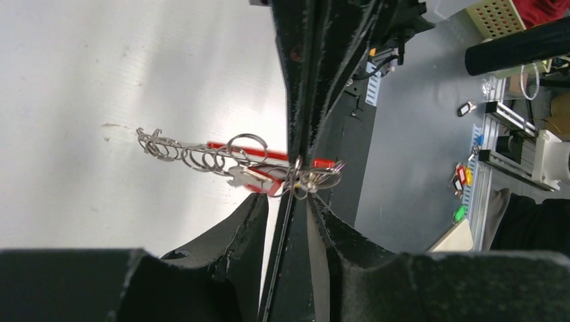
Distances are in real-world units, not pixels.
the spot at pixel <33, 245> distance from the spot at pixel <167, 121>: 18.4 cm
estimated depth of the spot at pixel <33, 245>: 29.0 cm
straight-line distance the spot at pixel <452, 108> to the spot at pixel <485, 54>: 14.0 cm
sensor-to-spot at pixel <485, 54> distance: 64.8 cm
